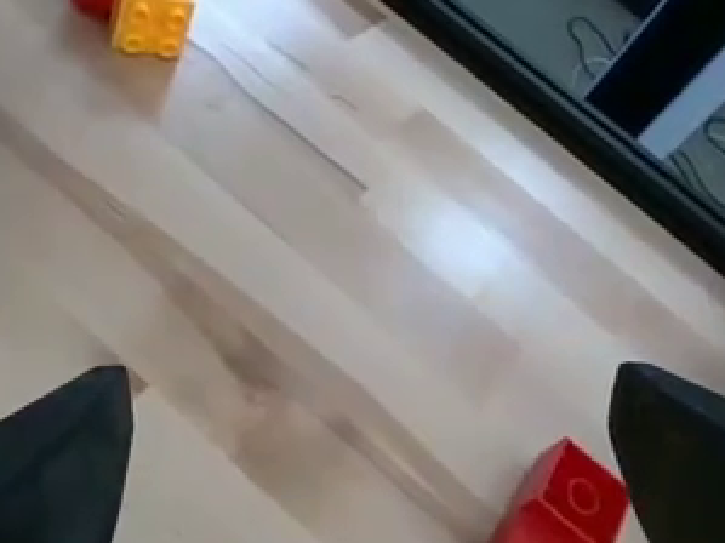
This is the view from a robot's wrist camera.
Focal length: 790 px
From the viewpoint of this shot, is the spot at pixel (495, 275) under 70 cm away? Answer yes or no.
yes
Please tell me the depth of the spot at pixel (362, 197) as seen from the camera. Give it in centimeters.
35.9
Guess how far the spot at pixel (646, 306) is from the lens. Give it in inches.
15.5
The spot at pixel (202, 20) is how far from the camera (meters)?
0.387
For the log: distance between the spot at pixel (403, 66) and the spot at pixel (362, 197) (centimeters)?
10.7
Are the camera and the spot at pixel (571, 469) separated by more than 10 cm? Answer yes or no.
yes
